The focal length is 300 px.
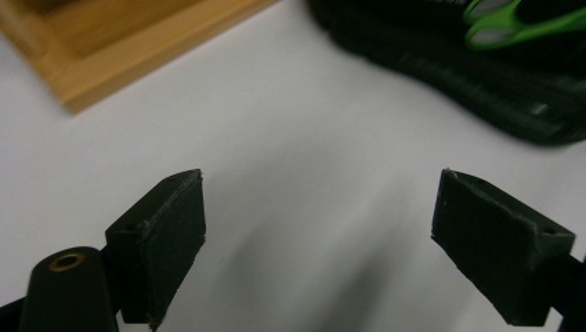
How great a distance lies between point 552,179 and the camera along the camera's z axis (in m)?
0.150

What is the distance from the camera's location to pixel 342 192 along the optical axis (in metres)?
0.138

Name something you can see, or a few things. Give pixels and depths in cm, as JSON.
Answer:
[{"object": "sandal sole", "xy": [484, 76], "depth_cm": 15.0}]

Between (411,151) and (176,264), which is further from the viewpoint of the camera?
(411,151)

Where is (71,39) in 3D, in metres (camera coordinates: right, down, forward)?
(-0.122, -0.070, 0.164)

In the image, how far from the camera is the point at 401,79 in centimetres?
17.5

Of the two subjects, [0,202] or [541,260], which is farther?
[0,202]

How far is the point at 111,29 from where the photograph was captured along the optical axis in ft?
0.557

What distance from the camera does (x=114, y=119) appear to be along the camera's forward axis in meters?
0.147

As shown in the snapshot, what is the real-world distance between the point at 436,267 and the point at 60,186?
166mm

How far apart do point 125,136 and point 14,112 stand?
2.21 inches

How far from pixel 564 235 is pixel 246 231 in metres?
0.101

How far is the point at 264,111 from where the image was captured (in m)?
0.157

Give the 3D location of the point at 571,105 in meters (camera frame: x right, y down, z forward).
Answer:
(0.126, -0.027, 0.135)

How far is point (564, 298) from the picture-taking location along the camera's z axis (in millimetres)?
62

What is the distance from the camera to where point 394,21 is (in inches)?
6.38

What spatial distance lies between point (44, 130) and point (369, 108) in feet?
0.531
